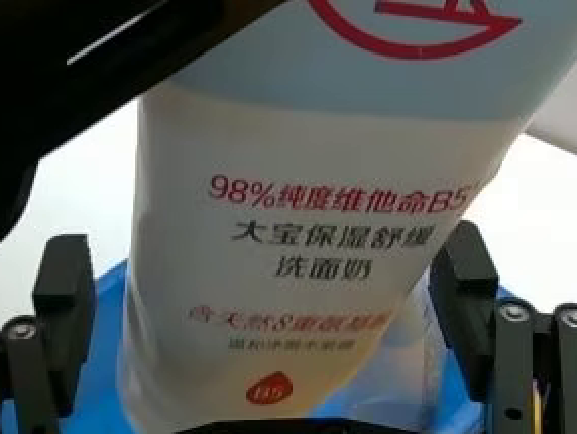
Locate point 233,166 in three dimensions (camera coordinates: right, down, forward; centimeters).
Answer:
(-0.9, -0.8, 12.0)

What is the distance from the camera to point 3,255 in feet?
1.690

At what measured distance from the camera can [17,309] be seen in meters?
0.481

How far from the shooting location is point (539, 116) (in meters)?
0.568

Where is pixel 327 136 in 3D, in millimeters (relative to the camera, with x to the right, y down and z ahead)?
(6, -12, 115)

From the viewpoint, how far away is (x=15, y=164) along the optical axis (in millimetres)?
89

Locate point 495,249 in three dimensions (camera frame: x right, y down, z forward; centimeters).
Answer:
(12.4, 1.9, 48.9)

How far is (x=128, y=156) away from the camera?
592mm

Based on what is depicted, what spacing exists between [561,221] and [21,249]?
347 mm

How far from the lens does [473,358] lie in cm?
14.6

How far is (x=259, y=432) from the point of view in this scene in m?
0.108

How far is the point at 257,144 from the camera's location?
116 millimetres

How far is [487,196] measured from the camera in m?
0.531
